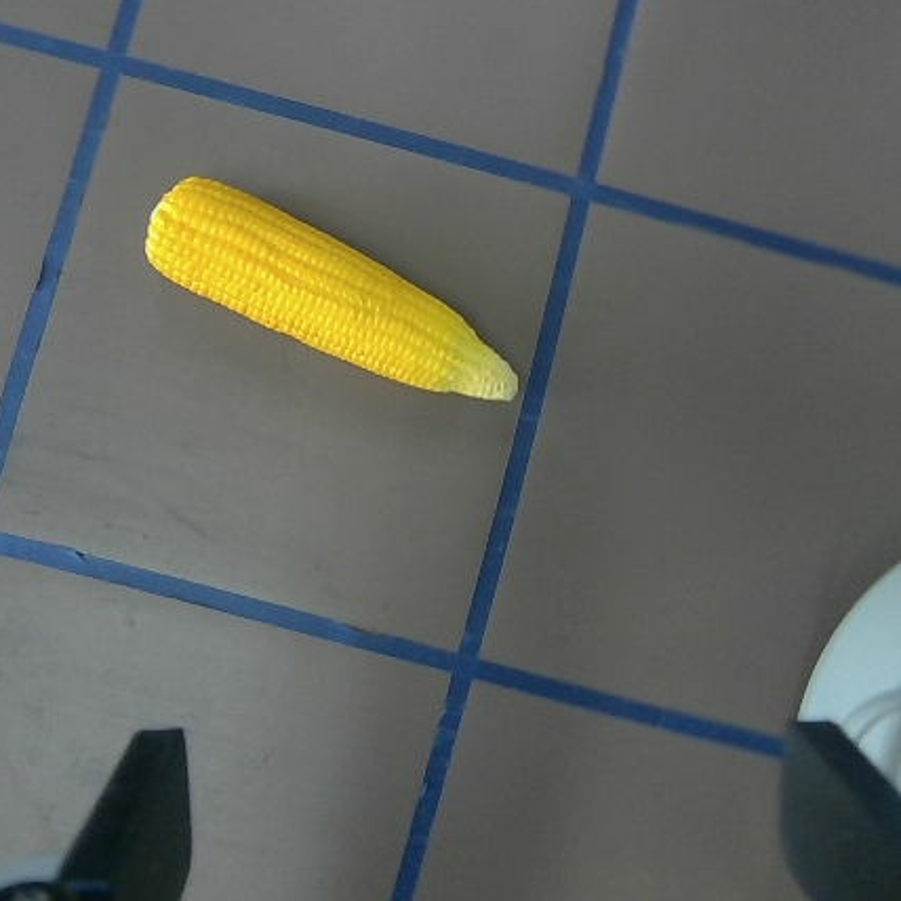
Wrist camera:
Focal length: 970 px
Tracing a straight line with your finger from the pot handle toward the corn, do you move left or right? left
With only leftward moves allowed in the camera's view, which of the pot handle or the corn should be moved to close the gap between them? the pot handle
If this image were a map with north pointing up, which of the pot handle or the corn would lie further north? the corn
